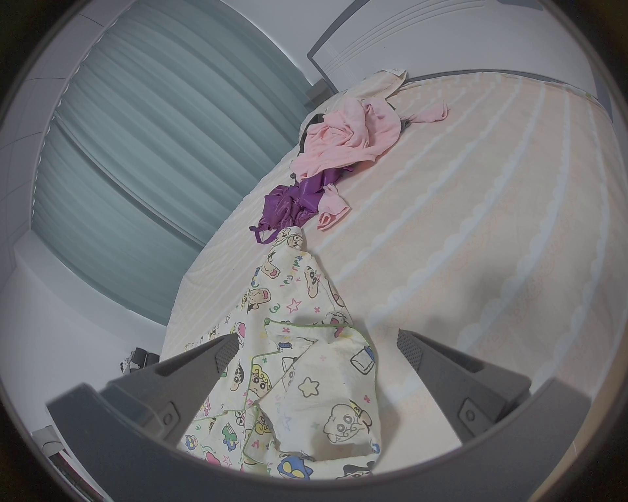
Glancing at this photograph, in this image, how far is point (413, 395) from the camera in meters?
0.106

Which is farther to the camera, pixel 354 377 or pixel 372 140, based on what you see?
pixel 372 140

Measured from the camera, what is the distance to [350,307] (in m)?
0.199

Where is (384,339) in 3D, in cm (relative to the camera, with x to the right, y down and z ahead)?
(7.2, 9.0, 15.3)

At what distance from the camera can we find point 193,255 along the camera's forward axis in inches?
58.85

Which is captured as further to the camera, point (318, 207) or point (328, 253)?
point (318, 207)

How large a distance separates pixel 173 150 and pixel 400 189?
1629 mm

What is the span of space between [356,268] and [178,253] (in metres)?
1.850

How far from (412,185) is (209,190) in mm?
1531

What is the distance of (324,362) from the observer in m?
0.177

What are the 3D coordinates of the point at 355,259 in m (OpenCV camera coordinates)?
(0.058, 0.012, 0.234)

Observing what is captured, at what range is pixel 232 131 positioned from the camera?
109.1 centimetres

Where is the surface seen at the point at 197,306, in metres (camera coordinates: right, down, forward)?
(-0.469, 0.222, 0.587)

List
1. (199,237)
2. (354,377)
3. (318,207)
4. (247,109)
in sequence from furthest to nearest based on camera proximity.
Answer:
1. (199,237)
2. (247,109)
3. (318,207)
4. (354,377)

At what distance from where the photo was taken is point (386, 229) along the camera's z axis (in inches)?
8.86

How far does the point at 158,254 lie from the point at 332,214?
1910mm

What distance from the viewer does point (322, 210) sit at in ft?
1.056

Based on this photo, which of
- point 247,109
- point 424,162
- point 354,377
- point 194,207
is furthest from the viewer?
point 194,207

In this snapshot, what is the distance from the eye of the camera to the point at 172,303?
5.473 feet

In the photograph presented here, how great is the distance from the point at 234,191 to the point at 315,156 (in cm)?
122.0

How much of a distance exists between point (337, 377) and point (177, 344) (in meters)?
0.783

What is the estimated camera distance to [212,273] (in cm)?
66.3

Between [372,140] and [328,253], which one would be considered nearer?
[328,253]
